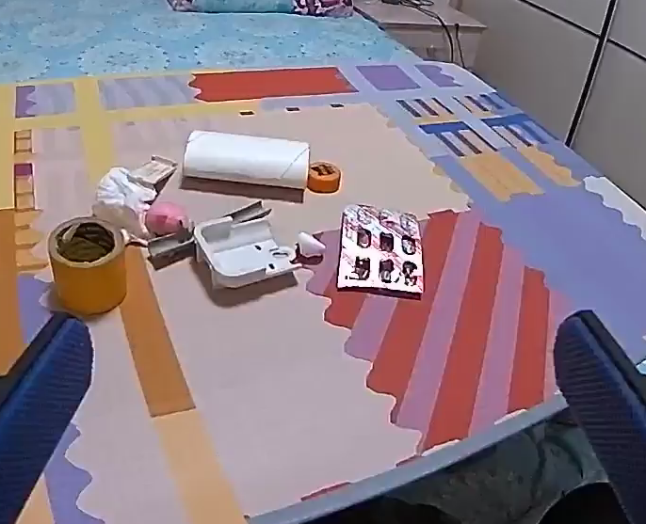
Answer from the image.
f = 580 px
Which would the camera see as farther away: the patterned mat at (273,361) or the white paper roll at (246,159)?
white paper roll
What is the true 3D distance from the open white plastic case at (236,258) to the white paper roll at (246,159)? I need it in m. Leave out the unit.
0.094
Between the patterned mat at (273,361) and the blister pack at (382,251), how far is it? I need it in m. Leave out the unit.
0.128
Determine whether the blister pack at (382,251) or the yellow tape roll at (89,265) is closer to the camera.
yellow tape roll
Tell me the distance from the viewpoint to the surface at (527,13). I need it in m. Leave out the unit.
2.121
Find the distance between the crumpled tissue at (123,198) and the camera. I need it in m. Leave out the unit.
0.389
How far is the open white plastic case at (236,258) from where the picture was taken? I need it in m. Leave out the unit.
0.398
